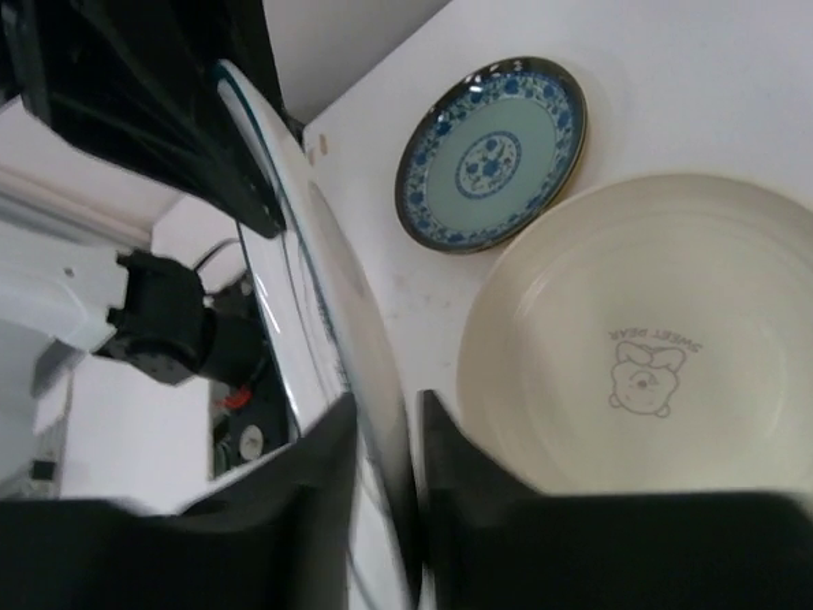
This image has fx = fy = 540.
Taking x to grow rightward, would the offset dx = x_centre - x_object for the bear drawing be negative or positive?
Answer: Negative.
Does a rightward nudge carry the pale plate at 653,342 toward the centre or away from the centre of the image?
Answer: Away from the centre.
